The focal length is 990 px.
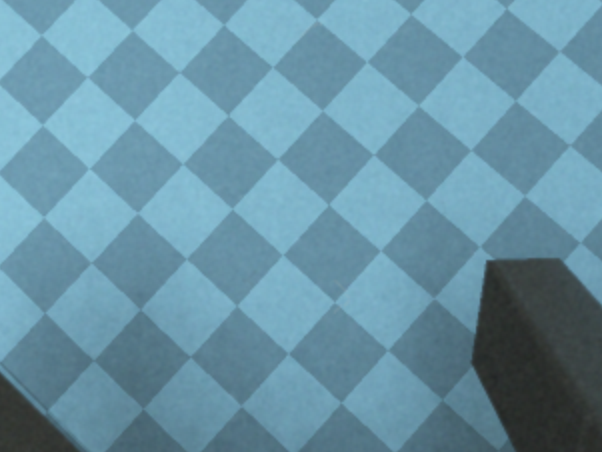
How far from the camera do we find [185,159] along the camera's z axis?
0.21 metres

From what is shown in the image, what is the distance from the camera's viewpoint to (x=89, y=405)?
0.680ft

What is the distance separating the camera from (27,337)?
20.8cm

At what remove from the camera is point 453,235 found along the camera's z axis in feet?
0.70

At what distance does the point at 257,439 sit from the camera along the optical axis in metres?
0.21

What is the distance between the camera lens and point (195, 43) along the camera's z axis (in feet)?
0.71

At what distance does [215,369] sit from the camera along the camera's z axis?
209 millimetres

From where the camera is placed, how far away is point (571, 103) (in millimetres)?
217
